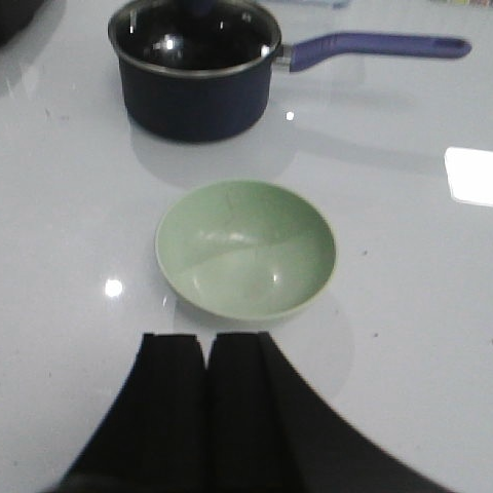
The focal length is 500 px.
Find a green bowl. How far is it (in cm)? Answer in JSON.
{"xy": [244, 249], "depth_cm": 44.2}
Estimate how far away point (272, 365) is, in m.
0.102
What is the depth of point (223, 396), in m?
0.094
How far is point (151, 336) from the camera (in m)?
0.113
